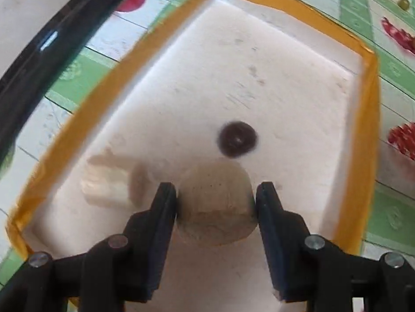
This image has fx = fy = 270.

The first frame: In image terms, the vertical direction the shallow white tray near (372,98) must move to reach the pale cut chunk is down.
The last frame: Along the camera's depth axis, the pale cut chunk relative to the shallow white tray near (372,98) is closer.
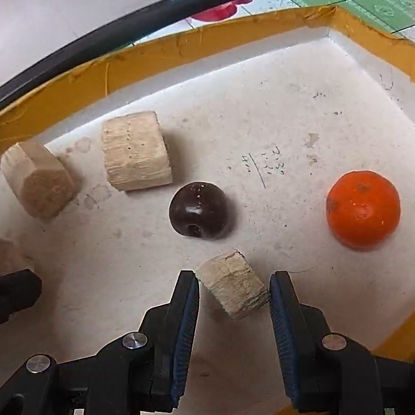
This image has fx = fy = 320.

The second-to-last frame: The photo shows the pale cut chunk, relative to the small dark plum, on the left.
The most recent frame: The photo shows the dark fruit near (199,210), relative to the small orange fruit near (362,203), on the left.
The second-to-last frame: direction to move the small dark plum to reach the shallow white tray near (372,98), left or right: right
